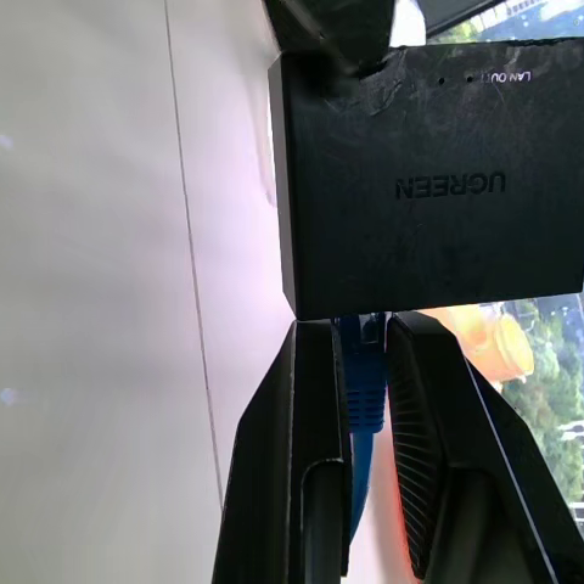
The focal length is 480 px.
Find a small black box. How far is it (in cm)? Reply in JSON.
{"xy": [436, 175], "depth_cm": 8.1}
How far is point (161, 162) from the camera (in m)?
0.260
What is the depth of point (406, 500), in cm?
7.6
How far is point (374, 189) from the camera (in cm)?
8.1
